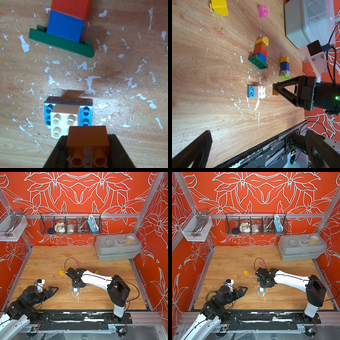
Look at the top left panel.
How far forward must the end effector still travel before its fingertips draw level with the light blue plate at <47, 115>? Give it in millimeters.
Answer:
Approx. 52 millimetres.
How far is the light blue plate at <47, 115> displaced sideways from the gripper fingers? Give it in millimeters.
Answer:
55 millimetres left.
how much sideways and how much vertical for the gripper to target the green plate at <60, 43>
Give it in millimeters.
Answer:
27 millimetres left; 63 millimetres up.
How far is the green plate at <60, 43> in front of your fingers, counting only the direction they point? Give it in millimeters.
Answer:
Approx. 49 millimetres.
